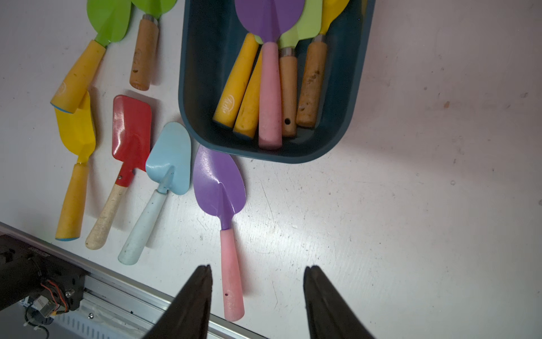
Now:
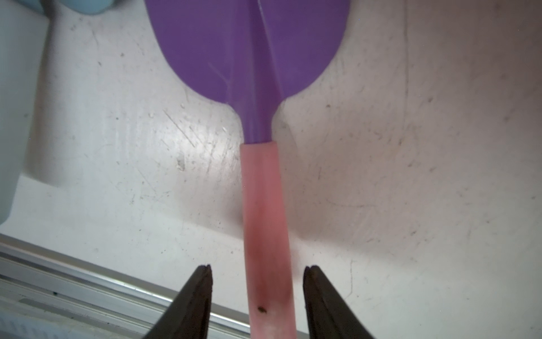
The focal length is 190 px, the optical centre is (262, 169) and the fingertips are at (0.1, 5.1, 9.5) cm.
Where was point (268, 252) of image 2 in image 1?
[227, 269]
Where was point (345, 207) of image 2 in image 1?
[263, 253]
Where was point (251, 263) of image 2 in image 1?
[223, 275]
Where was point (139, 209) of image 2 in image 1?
[183, 258]
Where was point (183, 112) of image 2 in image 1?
[203, 218]
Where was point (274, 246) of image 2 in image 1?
[230, 266]
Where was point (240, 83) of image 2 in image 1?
[220, 209]
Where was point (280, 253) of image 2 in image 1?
[233, 270]
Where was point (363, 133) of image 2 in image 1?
[262, 224]
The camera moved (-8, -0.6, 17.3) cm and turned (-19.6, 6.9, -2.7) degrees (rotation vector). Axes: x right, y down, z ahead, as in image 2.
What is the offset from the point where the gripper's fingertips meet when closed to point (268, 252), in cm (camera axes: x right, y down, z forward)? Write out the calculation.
Same point in image 1: (227, 269)
Lens distortion: small
Without the rotation = (227, 269) rotated by (19.6, -6.9, 2.7) degrees = (205, 196)
Shift in x = 205 - 268 = -63 px
Pixels from centre = 205 - 262 = -57 px
Depth = (focal length * move right - pixels from centre * move ahead) / shift = (190 * (-8) - (-57) * 17.3) / (-63) = (-1520 - (-986.1)) / (-63) = -533.9 / (-63) = 8.5 cm
Right of the camera ≈ 0.3 cm
Down from the camera ≈ 3.5 cm
Offset = (right, down, depth) - fingertips = (0.3, 3.5, 8.5) - (0.1, 5.1, 9.5) = (0.2, -1.6, -1.0) cm
Between the fingers? no
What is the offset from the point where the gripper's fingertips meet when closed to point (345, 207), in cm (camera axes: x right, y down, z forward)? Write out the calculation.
Same point in image 1: (263, 253)
Lens distortion: small
Without the rotation = (263, 253) rotated by (19.6, -6.9, 2.7) degrees = (238, 183)
Shift in x = 238 - 345 = -107 px
Pixels from centre = 238 - 262 = -24 px
Depth = (focal length * move right - pixels from centre * move ahead) / shift = (190 * (-8) - (-24) * 17.3) / (-107) = (-1520 - (-415.2)) / (-107) = -1104.8 / (-107) = 10.3 cm
Right of the camera ≈ 4.5 cm
Down from the camera ≈ 1.9 cm
Offset = (right, down, depth) - fingertips = (4.5, 1.9, 10.3) - (0.1, 5.1, 9.5) = (4.4, -3.2, 0.8) cm
Between the fingers? no
